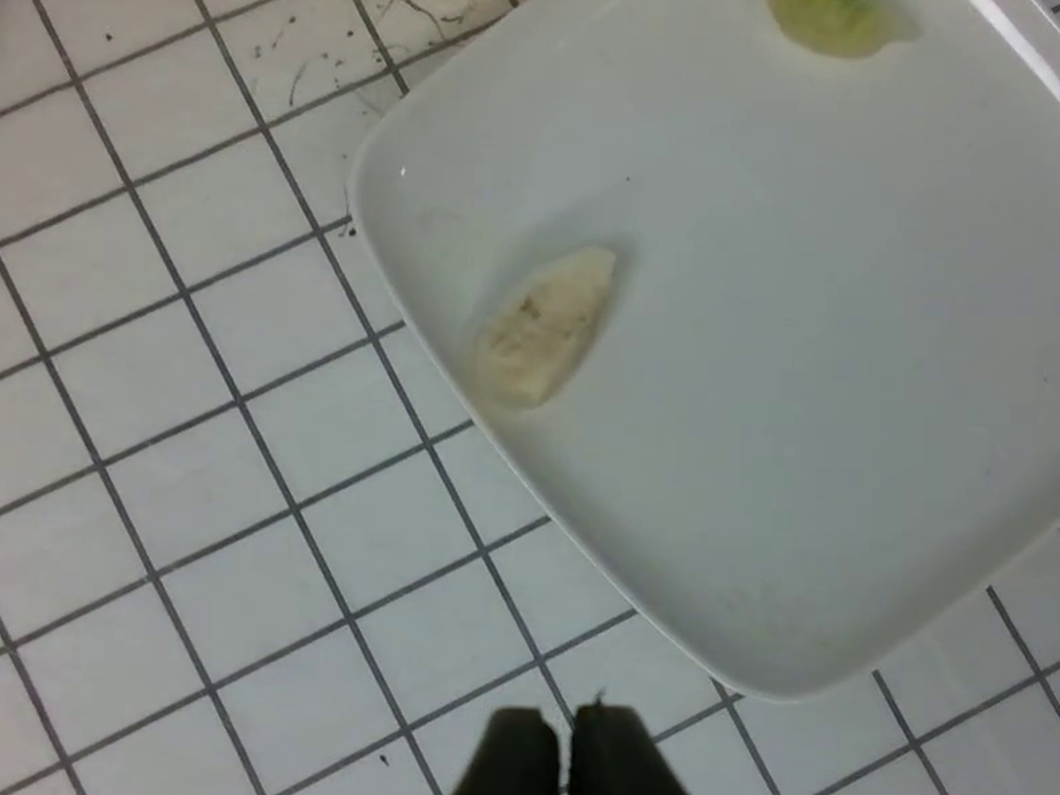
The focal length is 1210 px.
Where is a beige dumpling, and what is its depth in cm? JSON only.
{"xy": [538, 334], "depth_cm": 37.4}
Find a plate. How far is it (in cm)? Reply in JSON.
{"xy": [933, 291], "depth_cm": 41.0}
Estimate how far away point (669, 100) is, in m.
0.41
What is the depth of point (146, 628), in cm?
38.0
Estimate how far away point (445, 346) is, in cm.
38.3
